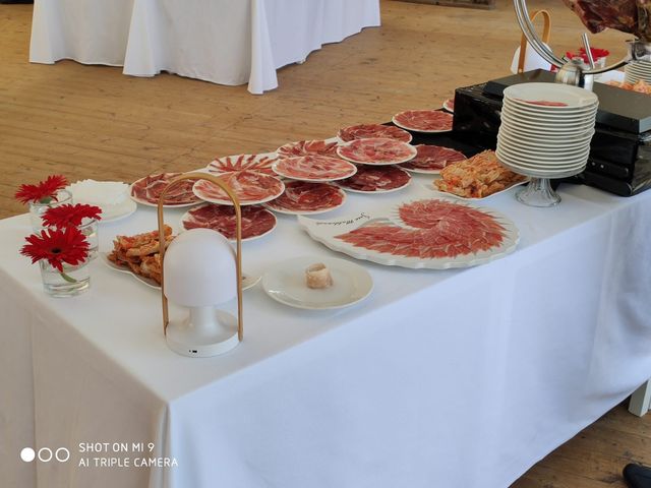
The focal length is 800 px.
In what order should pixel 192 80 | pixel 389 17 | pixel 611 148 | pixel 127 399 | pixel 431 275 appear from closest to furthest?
1. pixel 127 399
2. pixel 431 275
3. pixel 611 148
4. pixel 192 80
5. pixel 389 17

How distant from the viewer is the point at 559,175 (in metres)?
1.46

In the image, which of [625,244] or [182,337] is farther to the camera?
[625,244]

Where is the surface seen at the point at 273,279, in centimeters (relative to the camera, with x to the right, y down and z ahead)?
(-8, 5, 120)

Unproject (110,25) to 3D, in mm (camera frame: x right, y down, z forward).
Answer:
(-1261, -1279, 4688)

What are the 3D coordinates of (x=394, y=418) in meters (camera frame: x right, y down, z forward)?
(0.10, 0.26, 1.20)

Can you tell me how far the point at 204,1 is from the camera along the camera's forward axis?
4281mm

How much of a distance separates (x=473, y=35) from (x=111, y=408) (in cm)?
541

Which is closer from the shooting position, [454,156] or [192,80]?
[454,156]

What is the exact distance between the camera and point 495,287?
1295mm

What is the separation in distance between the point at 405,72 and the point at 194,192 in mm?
3636

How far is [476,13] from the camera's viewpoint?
6.70 meters

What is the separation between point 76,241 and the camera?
3.63 feet

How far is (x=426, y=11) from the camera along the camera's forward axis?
6742 millimetres

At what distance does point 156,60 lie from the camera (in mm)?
4602

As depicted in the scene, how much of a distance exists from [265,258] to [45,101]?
3.38 metres

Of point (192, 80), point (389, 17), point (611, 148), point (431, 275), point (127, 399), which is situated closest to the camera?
point (127, 399)

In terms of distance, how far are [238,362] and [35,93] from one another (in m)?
3.83

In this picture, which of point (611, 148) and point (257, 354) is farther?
point (611, 148)

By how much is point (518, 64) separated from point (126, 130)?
7.29 ft

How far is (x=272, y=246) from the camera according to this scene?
1344 mm

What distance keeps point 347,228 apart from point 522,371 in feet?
1.33

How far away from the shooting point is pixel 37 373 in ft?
3.84
